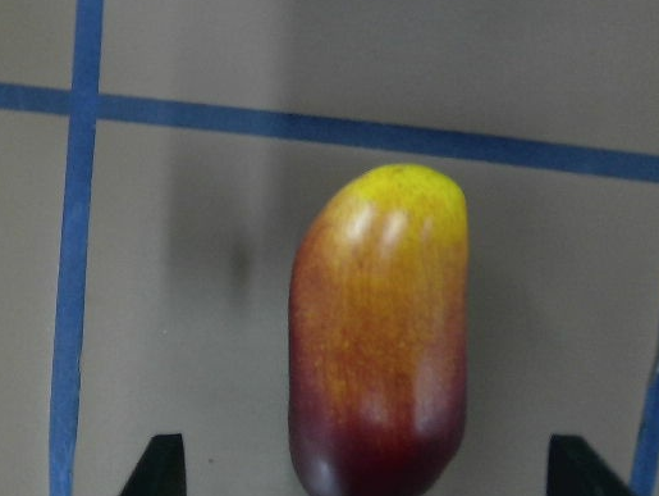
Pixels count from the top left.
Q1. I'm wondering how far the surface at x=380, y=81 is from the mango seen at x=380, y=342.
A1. Around 9.7 centimeters.

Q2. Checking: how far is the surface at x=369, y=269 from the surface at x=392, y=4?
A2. About 10.1 centimeters apart.

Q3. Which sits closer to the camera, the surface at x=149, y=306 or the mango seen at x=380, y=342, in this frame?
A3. The mango seen at x=380, y=342 is nearer.

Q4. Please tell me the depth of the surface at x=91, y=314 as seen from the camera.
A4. It's roughly 23.0 centimeters from the lens.

